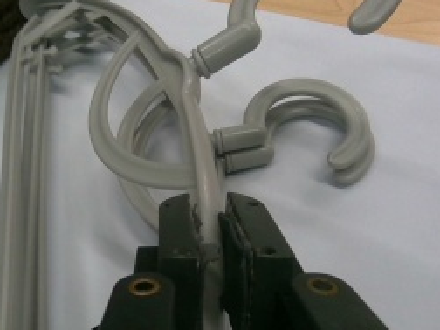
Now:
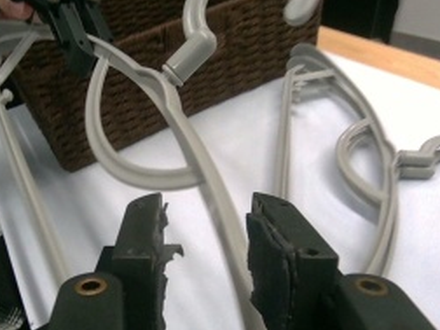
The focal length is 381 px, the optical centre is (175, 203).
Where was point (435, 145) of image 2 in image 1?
[265, 106]
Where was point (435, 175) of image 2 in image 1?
[276, 156]
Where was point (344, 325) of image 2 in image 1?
on the gripper
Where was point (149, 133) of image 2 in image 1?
out of view
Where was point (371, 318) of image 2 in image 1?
on the gripper
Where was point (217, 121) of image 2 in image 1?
out of view
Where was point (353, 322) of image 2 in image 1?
on the gripper
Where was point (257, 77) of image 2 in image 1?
[0, 41]
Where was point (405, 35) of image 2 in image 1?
out of view
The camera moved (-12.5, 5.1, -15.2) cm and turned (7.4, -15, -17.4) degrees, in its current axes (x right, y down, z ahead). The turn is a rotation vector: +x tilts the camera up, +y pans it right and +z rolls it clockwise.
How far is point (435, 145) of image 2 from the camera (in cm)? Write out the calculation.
Match in image 1: (265, 106)
Lens distortion: small
Corrected for the turn = (265, 106) rotated by (-7.4, 15, 17.4) degrees = (396, 199)
Shift in y = 199 - 145 = 54 px
Pixels from centre = 199 - 203 = -4 px
Depth = (focal length * move down - pixels from centre * move ahead) / shift = (381 * 5.1 - (-4) * (-15.2)) / 54 = (1943.1 - 60.8) / 54 = 1882.3 / 54 = 34.9 cm
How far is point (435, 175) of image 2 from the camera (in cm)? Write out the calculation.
Match in image 1: (276, 156)
Lens distortion: small
Corrected for the turn = (276, 156) rotated by (-7.4, 15, 17.4) degrees = (395, 255)
Shift in y = 255 - 175 = 80 px
Pixels from centre = 255 - 203 = 52 px
Depth = (focal length * move down - pixels from centre * move ahead) / shift = (381 * 5.1 - 52 * (-15.2)) / 80 = (1943.1 - (-790.4)) / 80 = 2733.5 / 80 = 34.2 cm
